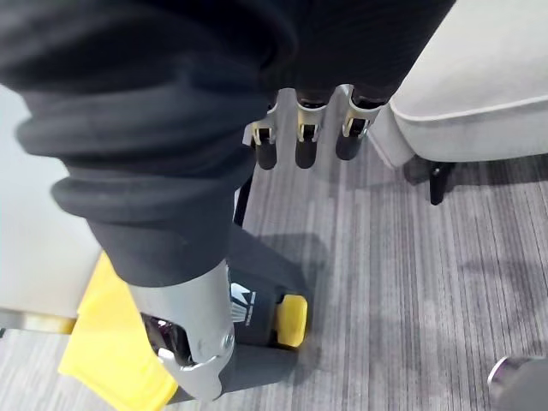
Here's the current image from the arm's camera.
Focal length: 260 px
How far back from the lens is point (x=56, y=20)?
about 30 mm
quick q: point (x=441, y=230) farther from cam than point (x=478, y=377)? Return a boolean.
true
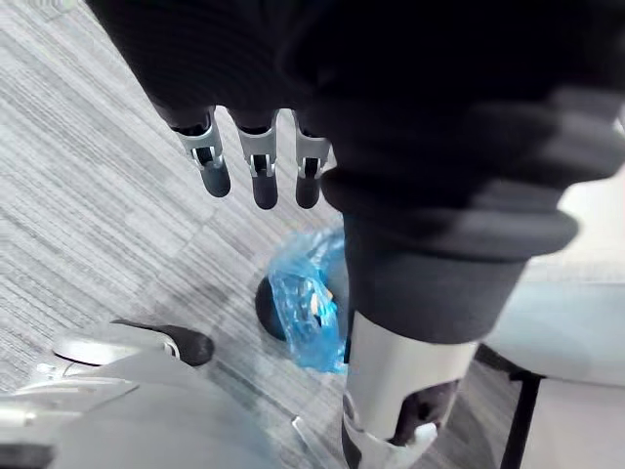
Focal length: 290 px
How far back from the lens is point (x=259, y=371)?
about 589 mm
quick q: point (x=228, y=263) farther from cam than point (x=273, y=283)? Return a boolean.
true
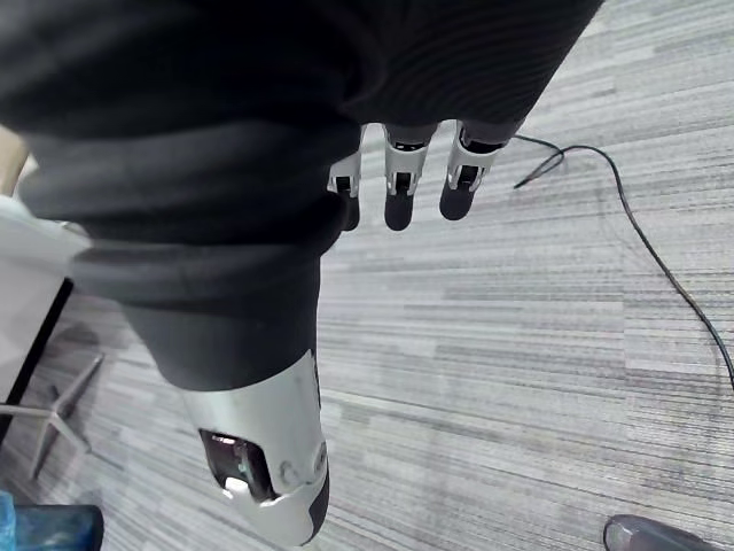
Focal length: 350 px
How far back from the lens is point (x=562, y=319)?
about 599 mm
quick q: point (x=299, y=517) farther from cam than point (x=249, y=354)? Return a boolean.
true
